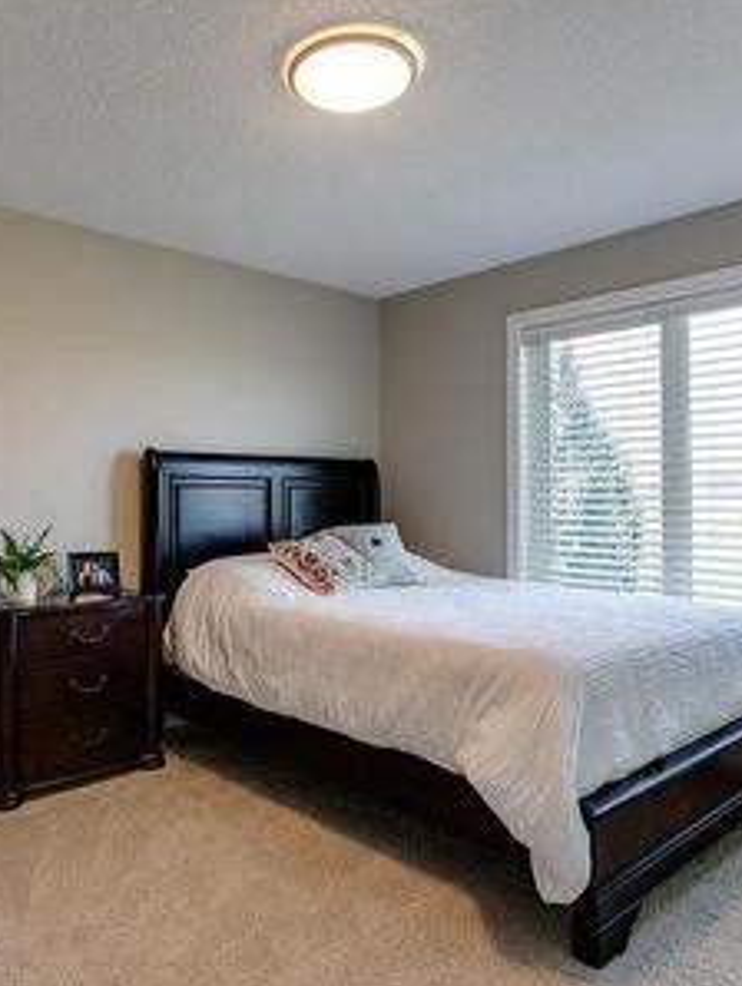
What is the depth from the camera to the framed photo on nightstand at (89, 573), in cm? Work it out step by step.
Edge pixels: (66, 572), (120, 572)
True size across the view ≈ 22.7 cm
Size in the image = 120 - 66 = 54 px
Focal length ≈ 780 px
Distance from the camera = focal length × true size / size in the image = 780 × 22.7 / 54 = 327.9 cm
